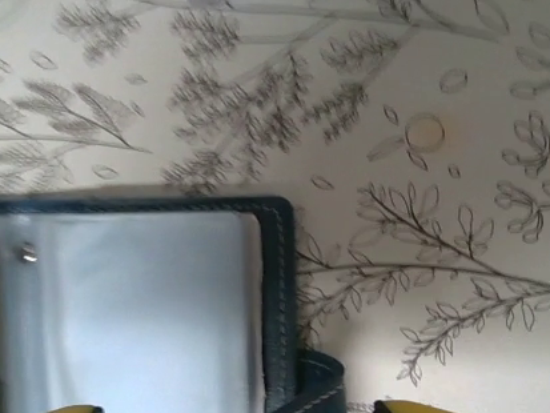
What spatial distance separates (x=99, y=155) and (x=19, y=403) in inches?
3.03

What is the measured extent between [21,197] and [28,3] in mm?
56

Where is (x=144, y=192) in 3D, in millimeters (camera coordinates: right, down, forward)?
(-37, -4, 145)

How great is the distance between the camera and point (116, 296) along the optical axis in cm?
14.7

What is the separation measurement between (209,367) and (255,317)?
20mm

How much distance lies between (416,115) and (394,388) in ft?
0.233

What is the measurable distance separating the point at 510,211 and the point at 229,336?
7.9 cm

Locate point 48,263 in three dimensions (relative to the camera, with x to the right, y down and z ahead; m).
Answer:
(-0.067, 0.017, 0.149)

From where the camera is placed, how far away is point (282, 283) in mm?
139

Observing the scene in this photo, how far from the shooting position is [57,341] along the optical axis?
146 mm

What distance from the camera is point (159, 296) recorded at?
0.146 meters

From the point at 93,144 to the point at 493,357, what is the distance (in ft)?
0.398

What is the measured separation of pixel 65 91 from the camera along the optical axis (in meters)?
0.146

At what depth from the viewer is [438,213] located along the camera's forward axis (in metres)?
0.134

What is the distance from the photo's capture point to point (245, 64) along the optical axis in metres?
0.138

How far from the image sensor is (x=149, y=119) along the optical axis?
14.3 cm

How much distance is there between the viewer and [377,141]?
0.135 m

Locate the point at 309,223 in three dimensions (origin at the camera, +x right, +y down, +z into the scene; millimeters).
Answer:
(9, 4, 139)
